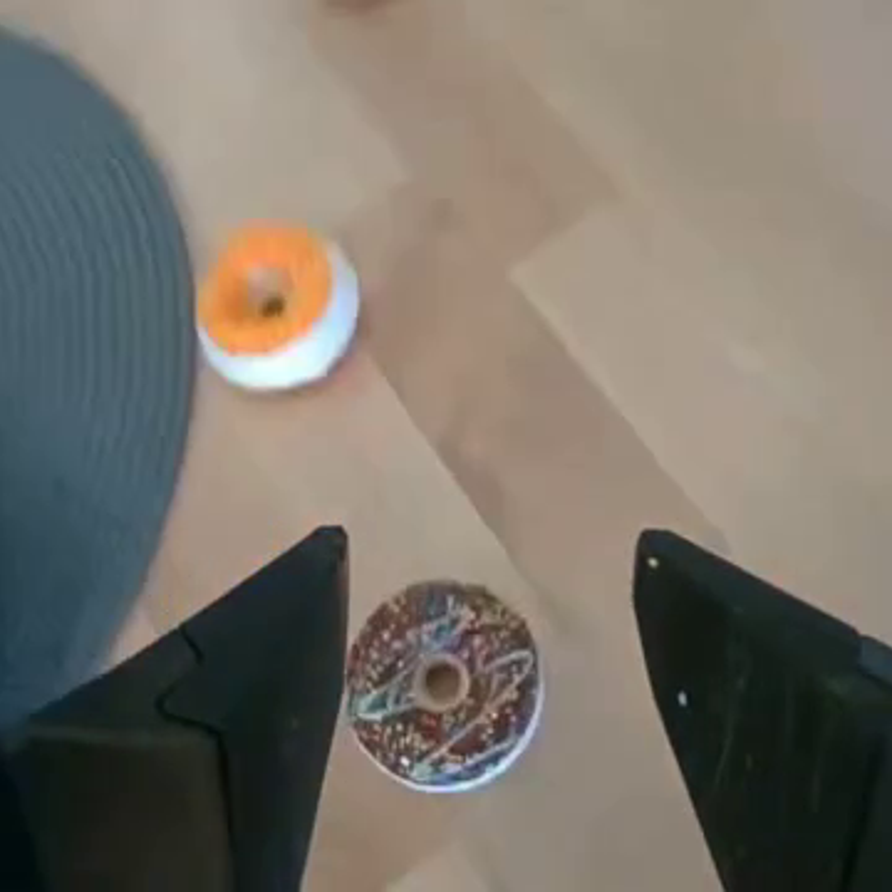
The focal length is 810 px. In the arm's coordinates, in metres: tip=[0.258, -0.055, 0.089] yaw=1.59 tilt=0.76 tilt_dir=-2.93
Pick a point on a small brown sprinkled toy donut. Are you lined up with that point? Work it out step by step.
Small brown sprinkled toy donut: pixel (444, 682)
Spot straight below the gripper: (538, 669)
Gap right in the image ≈ -0.023 m
Gap up in the image ≈ -0.003 m
Image right, in the arm's axes = (cos(yaw), sin(yaw)) = (cos(1.59), sin(1.59)) = (-0.019, 1.000)
Image up, in the arm's axes = (-sin(yaw), cos(yaw)) = (-1.000, -0.019)
Move = gap right × image right + gap up × image up = -0.023 × (-0.019, 1.000) + (-0.003) × (-1.000, -0.019) = (0.003, -0.023) m
Goal = tip + move = (0.258, -0.055) + (0.003, -0.023) = (0.261, -0.078) m
Distance to move = √(0.003² + (-0.023)²) = 0.023 m
Lined up (within 0.02 m)? 0.023 ≥ 0.02, so no
